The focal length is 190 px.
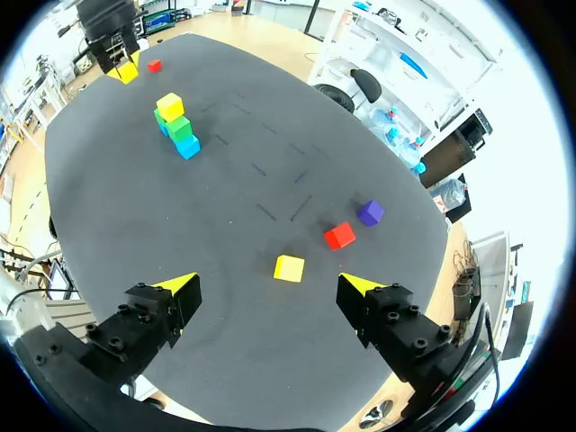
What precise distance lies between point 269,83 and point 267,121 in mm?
144

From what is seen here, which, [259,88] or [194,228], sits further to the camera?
[259,88]

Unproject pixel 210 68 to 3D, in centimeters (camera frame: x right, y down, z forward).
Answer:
(-17.2, -37.1, 38.0)

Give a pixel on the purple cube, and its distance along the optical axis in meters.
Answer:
[369, 213], 0.284 meters

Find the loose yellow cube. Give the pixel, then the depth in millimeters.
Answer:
[288, 266], 232 millimeters

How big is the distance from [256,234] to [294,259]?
67mm

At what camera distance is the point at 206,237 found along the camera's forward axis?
253mm

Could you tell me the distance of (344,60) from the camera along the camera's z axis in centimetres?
120.8

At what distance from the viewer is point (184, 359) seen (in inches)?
7.29

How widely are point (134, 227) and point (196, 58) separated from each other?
0.503m

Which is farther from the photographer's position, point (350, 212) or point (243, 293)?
point (350, 212)

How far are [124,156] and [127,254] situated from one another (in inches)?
7.19

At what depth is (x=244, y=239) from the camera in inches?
10.34

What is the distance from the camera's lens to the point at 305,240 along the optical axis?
280mm

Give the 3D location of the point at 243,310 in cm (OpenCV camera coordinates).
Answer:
(-4.3, 13.8, 23.0)

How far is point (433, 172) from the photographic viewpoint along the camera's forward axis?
1232 millimetres

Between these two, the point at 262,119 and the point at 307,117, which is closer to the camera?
the point at 262,119

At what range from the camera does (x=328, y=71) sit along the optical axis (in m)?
1.199

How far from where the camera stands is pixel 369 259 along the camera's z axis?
29.2 cm
